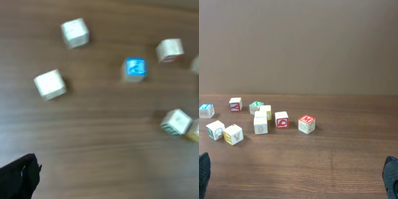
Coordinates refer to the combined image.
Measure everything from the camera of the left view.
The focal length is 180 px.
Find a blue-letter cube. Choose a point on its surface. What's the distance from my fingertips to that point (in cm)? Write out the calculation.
Where the fingertips would meet: at (124, 163), depth: about 9.5 cm
Blue-letter cube: at (135, 67), depth: about 28.5 cm
Ahead = object depth - fingertip depth = 28.5 - 9.5 = 19.0 cm
Right of the fingertips: about 1.4 cm
Down from the fingertips: about -8.4 cm
Straight-line distance = sqrt(ahead^2 + right^2 + down^2) = sqrt(19.0^2 + 1.4^2 + (-8.4)^2) = 20.8 cm
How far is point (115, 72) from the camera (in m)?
0.309
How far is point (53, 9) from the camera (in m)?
0.312
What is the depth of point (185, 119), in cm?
28.2
